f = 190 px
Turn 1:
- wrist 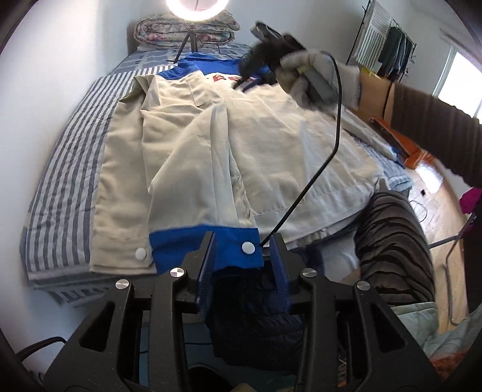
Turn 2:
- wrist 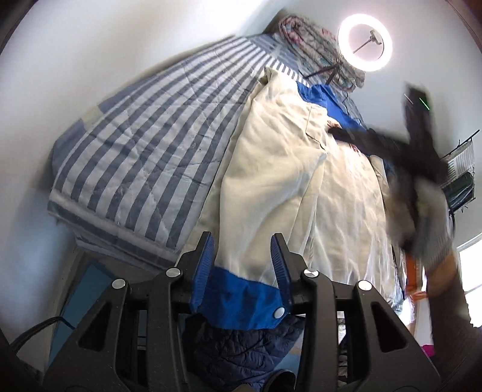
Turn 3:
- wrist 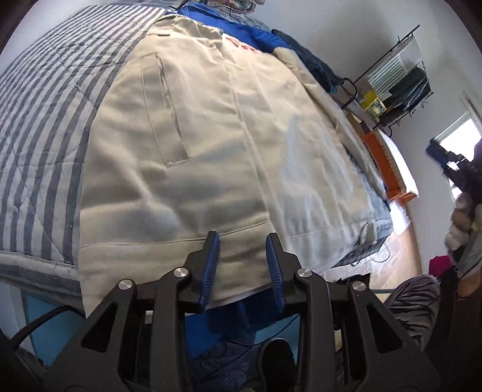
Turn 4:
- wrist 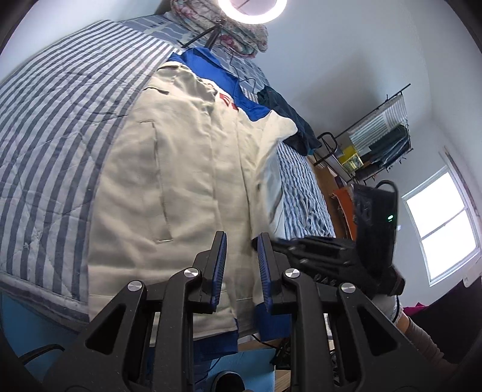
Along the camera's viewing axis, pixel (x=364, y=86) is 65 inches out.
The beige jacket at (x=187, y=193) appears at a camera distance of 9 inches.
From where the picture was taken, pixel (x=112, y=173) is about 7 inches away.
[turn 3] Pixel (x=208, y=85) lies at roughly 8 inches from the camera.
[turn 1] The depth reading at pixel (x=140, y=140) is 11 inches.
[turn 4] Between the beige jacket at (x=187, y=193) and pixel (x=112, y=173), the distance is 4 inches.
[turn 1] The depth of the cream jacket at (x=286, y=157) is 12 inches.
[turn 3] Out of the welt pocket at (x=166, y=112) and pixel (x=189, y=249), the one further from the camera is the welt pocket at (x=166, y=112).
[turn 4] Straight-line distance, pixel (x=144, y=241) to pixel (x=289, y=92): 81 inches.
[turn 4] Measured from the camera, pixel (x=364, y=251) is 6 inches away.
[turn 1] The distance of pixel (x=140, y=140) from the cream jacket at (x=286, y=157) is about 10 inches.
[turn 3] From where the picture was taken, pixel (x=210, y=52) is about 10 inches away.
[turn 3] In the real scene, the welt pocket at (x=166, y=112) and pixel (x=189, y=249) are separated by 5 inches, point to point.
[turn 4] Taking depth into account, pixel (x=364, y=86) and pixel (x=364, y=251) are 96 inches apart.
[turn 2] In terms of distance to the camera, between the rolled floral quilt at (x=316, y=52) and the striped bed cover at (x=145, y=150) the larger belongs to the rolled floral quilt.
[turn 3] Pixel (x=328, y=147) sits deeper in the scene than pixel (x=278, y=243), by 8 inches.
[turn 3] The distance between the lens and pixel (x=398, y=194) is 49 inches.
